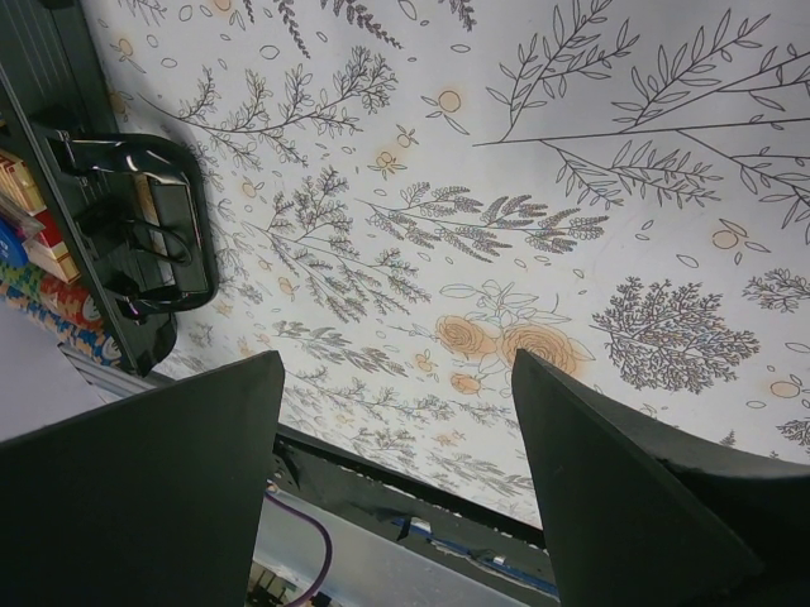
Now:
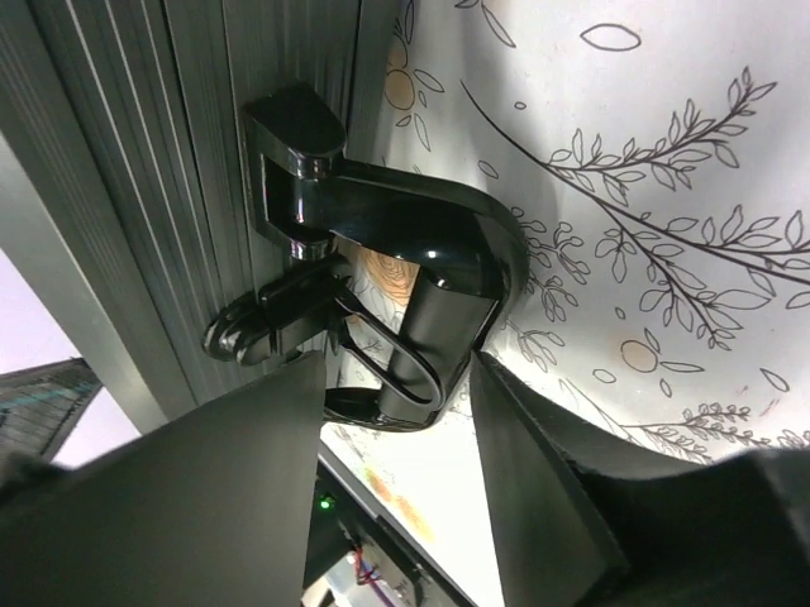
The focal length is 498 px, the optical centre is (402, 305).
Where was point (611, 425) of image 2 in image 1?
[265, 233]
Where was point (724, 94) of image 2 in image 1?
[204, 75]
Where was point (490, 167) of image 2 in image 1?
[165, 127]
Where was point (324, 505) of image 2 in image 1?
hidden
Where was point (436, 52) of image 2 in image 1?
[122, 82]
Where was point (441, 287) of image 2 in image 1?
[158, 185]
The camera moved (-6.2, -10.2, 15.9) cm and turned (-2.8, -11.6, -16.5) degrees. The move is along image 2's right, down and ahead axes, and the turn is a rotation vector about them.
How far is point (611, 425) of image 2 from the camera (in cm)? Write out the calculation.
Same point in image 1: (265, 233)
Lens distortion: small
Without the rotation = (265, 233) rotated by (2.8, 11.6, 16.5) degrees = (396, 190)
Parallax in y = 190 − 425 = -235 px
Pixels from centre = 190 − 305 = -115 px
Depth = (focal length × move down − pixels from centre × move ahead) ÷ parallax = (498 × (-10.2) − (-115) × 15.9) ÷ (-235) = (-5079.6 − (-1828.5)) ÷ (-235) = -3251.1 ÷ (-235) = 13.8 cm
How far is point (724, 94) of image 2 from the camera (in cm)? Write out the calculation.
Same point in image 1: (204, 75)
Lens distortion: small
Without the rotation = (204, 75) rotated by (2.8, 11.6, 16.5) degrees = (382, 24)
Parallax in x = 382 − 724 = -342 px
Pixels from centre = 382 − 402 = -20 px
Depth = (focal length × move right − pixels from centre × move ahead) ÷ parallax = (498 × (-6.2) − (-20) × 15.9) ÷ (-342) = (-3087.6 − (-318)) ÷ (-342) = -2769.6 ÷ (-342) = 8.1 cm
